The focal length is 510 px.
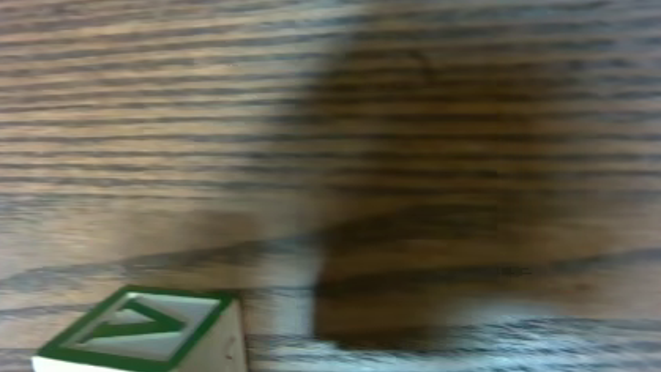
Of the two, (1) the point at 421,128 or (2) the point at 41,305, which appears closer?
(1) the point at 421,128

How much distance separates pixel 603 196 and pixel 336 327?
0.054 metres

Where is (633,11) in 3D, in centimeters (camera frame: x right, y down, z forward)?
(4.4, -2.5, 8.0)

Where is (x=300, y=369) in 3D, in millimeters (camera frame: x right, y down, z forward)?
(-7, 40, 110)

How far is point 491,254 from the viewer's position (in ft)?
0.309

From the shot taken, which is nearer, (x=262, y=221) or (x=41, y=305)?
(x=262, y=221)

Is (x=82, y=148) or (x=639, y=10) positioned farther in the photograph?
(x=82, y=148)

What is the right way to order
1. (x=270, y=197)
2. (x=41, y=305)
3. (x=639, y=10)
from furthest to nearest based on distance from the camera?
(x=41, y=305) > (x=270, y=197) > (x=639, y=10)

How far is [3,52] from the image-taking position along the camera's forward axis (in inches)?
4.17

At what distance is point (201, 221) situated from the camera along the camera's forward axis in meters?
0.106

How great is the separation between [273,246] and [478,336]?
0.043 m

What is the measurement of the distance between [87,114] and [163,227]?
29 millimetres

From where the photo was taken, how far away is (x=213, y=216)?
10.5 cm

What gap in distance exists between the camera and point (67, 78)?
104mm

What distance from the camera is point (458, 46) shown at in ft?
0.284

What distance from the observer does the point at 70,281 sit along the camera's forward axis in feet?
0.389

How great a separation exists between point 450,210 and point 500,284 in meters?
0.017

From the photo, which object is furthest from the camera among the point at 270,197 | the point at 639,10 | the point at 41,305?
the point at 41,305

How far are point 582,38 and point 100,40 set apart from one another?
0.283ft

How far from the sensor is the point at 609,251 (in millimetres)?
90

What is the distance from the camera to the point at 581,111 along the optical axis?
0.279 feet

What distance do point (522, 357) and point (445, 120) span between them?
0.047 metres

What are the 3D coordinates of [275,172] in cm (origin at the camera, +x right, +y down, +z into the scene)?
(-1.1, -0.2, 9.9)
